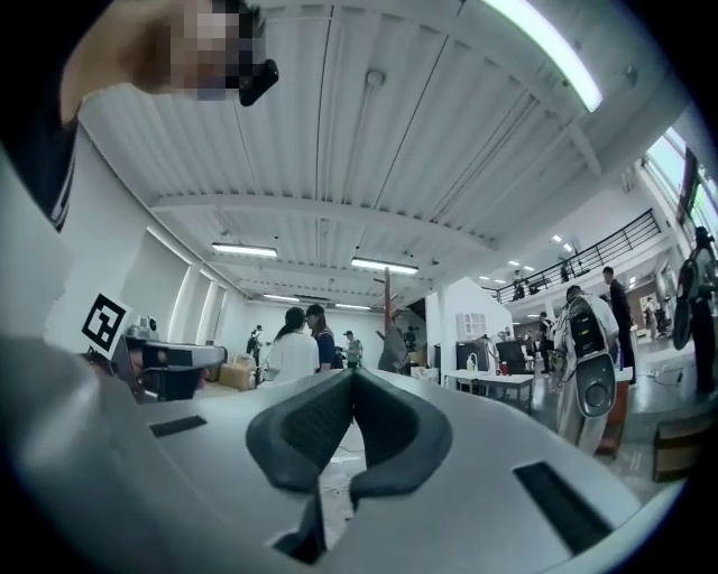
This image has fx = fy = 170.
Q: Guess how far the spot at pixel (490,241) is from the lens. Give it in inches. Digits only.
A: 91.7
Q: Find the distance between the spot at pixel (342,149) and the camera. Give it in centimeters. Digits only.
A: 129.2
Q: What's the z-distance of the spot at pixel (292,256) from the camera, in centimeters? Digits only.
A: 322.1
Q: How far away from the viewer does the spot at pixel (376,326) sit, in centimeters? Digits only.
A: 519.9
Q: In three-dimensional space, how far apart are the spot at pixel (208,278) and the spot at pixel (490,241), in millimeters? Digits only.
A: 6167
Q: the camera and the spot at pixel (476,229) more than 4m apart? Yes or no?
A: No.
